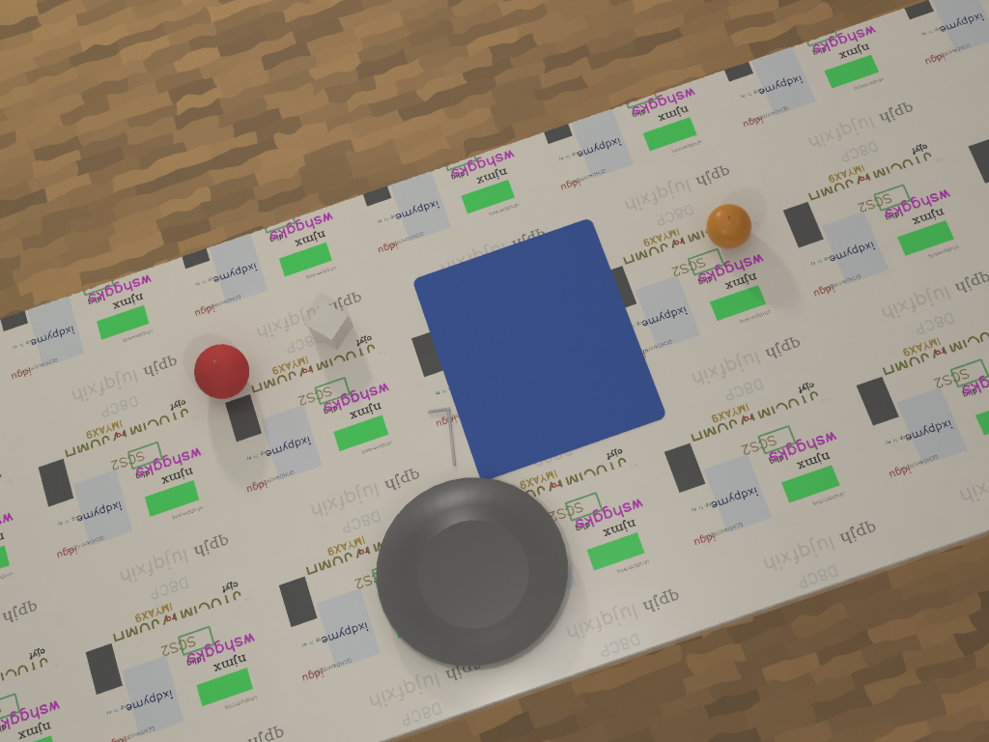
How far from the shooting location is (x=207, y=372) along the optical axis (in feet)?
9.081

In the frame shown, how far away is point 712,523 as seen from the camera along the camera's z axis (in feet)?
8.842

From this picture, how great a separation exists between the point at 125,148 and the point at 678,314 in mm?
1593

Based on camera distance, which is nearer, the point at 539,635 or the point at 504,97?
the point at 539,635

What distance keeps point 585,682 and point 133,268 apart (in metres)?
1.222

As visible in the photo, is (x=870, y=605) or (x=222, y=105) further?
(x=222, y=105)

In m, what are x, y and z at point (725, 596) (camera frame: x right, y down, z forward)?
(0.315, 0.307, 2.660)

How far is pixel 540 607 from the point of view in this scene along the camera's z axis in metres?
2.667

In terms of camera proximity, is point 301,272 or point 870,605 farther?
point 870,605

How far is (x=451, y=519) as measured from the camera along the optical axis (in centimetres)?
272.8

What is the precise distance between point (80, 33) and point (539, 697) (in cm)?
168.9

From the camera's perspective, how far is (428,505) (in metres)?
2.726

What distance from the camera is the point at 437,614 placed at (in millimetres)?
2688

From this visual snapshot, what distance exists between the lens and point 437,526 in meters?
2.727

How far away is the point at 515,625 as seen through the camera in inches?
105.00

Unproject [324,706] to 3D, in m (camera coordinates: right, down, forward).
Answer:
(-0.233, 0.459, 2.667)

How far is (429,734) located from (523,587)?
920mm
